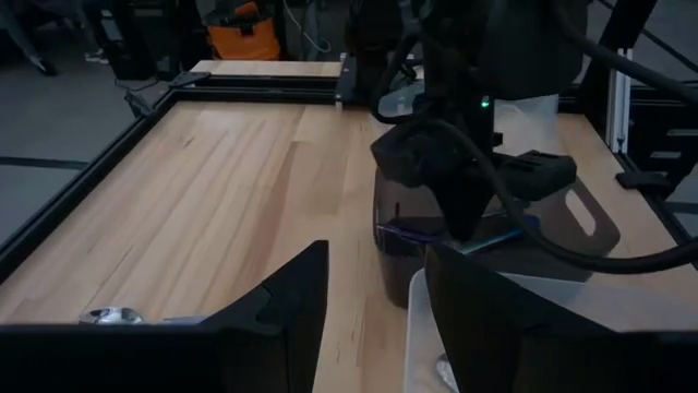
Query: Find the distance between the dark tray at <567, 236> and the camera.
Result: 347 mm
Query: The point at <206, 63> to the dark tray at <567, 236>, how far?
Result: 758 mm
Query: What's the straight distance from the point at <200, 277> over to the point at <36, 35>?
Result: 4154 mm
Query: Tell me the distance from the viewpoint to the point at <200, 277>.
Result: 375 mm
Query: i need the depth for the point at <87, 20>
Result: 2504 mm
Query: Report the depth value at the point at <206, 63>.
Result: 771 mm
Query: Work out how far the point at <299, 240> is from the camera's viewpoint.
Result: 408 mm
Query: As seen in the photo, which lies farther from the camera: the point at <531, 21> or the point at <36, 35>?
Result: the point at <36, 35>
